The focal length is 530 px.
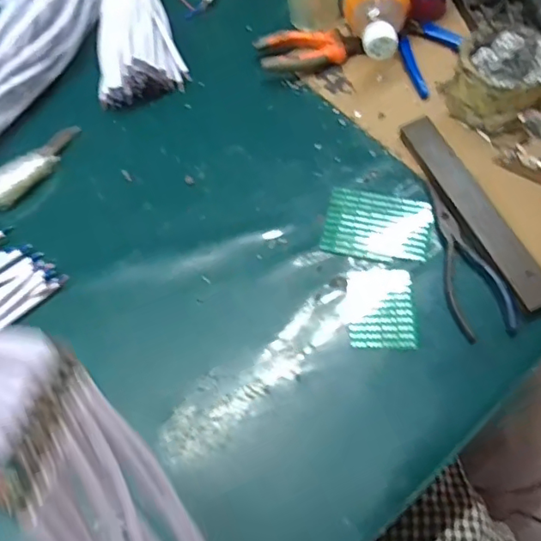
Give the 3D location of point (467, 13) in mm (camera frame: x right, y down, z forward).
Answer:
(216, -281, 578)

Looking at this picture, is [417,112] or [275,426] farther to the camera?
[417,112]

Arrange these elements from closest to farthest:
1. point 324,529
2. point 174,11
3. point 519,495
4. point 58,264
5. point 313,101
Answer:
1. point 324,529
2. point 58,264
3. point 313,101
4. point 174,11
5. point 519,495

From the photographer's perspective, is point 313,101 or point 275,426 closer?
point 275,426

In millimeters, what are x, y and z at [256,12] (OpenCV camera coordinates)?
(-16, -302, 622)

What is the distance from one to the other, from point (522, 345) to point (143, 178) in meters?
0.379

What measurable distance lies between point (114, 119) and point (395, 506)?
1.495 ft

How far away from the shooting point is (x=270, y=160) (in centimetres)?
53.2

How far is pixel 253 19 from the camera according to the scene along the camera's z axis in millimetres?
619

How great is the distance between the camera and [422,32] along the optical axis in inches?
22.70

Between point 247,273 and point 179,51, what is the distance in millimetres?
278

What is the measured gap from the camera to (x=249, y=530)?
0.380 meters

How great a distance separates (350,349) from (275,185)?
7.02 inches

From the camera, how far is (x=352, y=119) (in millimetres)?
541

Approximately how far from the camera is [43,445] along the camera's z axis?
0.196 meters

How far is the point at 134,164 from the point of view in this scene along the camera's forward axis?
53.9 cm

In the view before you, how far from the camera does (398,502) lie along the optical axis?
37.7 centimetres

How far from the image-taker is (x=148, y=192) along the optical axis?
1.715ft

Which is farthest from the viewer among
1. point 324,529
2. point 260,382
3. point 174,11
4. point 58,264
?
point 174,11

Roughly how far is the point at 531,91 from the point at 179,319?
0.374 m

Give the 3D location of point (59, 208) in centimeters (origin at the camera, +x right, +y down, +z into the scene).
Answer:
(-20.5, -6.0, 51.8)

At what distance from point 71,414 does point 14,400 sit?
0.033 m

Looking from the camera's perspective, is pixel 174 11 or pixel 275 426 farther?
pixel 174 11
